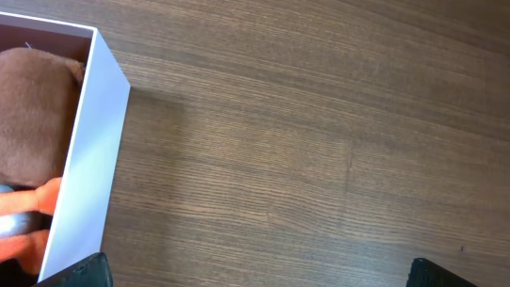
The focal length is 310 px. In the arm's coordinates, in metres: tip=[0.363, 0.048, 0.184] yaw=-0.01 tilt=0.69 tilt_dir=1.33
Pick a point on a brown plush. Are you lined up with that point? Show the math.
Brown plush: at (23, 97)
Spot straight below the gripper: (225, 244)
Error right in the picture: about -0.143 m
Error up in the picture: about 0.097 m
Picture right, in the arm's axes = (cos(yaw), sin(yaw)) = (cos(-0.01), sin(-0.01)) = (1.000, -0.010)
Picture up, in the arm's axes = (-sin(yaw), cos(yaw)) = (0.010, 1.000)
Move = error right * picture right + error up * picture up = -0.143 * (1.000, -0.010) + 0.097 * (0.010, 1.000) = (-0.142, 0.098) m
Target = tip + move = (0.363, 0.048) + (-0.142, 0.098) = (0.221, 0.146) m
Distance to move = sqrt((-0.142)^2 + 0.098^2) = 0.173 m
Lined up (within 0.02 m)? 0.173 >= 0.02, so no
